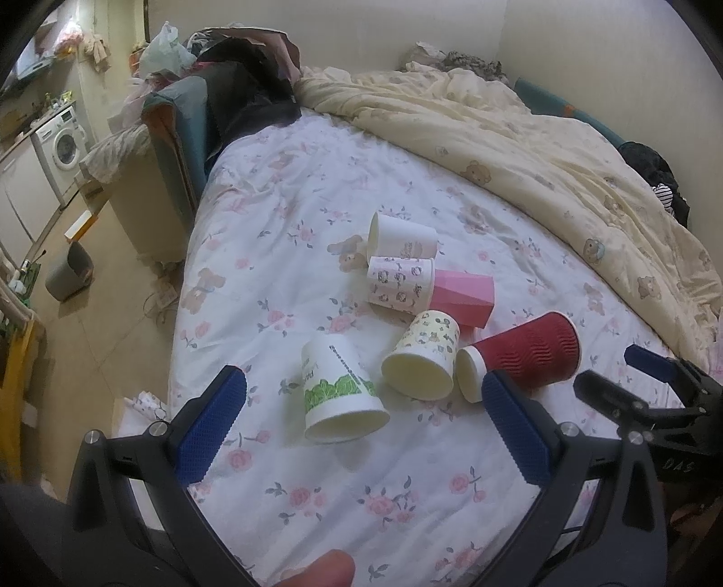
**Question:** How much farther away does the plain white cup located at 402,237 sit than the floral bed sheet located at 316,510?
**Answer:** 156 mm

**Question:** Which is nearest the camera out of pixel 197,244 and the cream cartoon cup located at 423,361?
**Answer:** The cream cartoon cup located at 423,361

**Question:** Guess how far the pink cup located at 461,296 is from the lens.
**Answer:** 291 mm

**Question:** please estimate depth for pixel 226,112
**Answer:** 549 mm

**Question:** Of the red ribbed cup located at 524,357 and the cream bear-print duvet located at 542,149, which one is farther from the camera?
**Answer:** The cream bear-print duvet

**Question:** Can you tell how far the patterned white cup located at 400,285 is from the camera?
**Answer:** 294 mm

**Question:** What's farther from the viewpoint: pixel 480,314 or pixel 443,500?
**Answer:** Pixel 480,314

